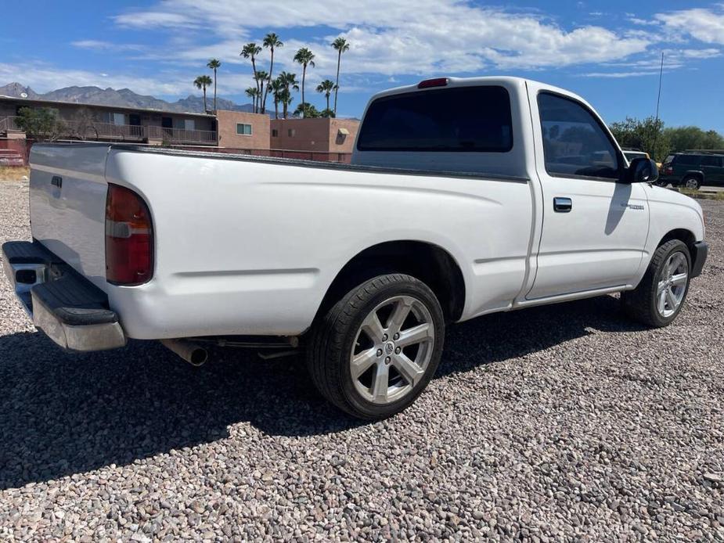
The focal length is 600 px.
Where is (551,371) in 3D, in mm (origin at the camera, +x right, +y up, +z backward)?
(1359, -716, -4309)

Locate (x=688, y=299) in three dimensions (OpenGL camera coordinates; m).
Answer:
(3.64, -0.31, -6.70)

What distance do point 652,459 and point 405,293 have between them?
1556 millimetres

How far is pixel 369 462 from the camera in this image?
9.81 ft

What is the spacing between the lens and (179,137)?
49906mm

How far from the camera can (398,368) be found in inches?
133

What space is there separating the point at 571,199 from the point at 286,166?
2.34 metres

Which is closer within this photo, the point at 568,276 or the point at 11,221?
the point at 568,276

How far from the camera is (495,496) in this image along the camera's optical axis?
108 inches

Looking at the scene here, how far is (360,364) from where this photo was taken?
3.19m

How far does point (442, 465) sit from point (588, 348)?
7.81 feet

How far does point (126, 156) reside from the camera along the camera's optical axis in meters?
2.39

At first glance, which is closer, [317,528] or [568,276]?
[317,528]

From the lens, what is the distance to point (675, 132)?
75.7 metres

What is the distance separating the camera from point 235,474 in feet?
9.25

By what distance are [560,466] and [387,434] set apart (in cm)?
91

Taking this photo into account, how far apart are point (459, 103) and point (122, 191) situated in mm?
2810

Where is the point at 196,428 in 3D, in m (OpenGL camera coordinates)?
(-0.89, -0.84, -3.22)

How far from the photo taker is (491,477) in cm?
290

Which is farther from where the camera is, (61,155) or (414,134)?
(414,134)

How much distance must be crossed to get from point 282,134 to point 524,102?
184ft

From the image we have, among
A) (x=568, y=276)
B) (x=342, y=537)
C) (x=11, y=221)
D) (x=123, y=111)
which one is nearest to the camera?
(x=342, y=537)

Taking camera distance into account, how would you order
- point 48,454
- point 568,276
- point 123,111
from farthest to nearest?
point 123,111 → point 568,276 → point 48,454
